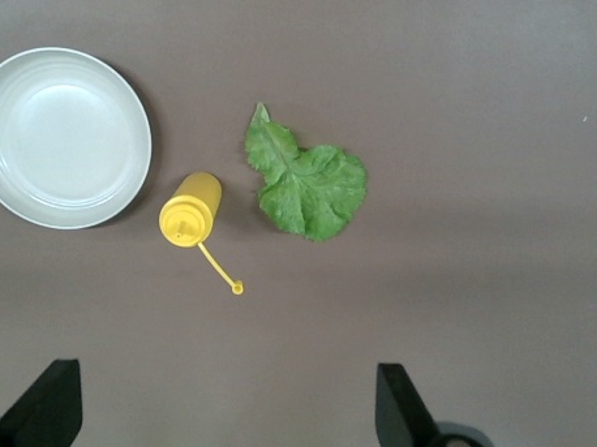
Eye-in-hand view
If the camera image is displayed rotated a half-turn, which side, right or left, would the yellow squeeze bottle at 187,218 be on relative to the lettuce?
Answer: right
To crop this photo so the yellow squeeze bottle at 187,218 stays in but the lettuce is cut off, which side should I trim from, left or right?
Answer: right
